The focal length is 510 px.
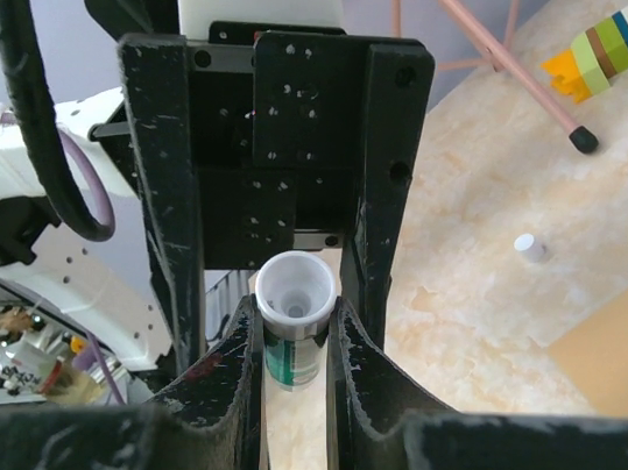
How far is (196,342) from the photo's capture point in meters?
0.158

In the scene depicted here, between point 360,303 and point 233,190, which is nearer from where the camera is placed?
point 360,303

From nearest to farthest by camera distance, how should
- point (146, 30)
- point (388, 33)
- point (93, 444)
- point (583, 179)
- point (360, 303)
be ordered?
point (93, 444), point (360, 303), point (146, 30), point (583, 179), point (388, 33)

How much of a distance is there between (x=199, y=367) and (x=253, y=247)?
4.69 inches

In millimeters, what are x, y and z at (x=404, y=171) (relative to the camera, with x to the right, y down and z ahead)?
(32, -22, 175)

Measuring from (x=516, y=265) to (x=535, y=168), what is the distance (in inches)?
5.08

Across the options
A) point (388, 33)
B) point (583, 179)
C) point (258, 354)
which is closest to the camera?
point (258, 354)

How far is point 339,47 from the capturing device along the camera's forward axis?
0.168m

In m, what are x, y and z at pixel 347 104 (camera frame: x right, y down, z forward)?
(0.012, -0.046, 0.178)

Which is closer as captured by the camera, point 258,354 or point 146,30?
point 258,354

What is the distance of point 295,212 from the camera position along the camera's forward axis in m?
0.203

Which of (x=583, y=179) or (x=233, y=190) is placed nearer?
(x=233, y=190)

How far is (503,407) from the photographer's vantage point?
0.403 meters

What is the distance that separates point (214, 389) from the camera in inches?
3.19

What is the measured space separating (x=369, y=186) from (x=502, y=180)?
0.448m

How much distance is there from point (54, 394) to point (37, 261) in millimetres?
678

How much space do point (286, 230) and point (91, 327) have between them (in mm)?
410

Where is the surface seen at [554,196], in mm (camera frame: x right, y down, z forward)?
(241, -39, 502)

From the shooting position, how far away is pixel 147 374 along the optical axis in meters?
0.576

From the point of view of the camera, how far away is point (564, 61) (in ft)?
1.870

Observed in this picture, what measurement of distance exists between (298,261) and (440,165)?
586 millimetres

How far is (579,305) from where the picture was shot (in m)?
0.412

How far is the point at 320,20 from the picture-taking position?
0.174 meters
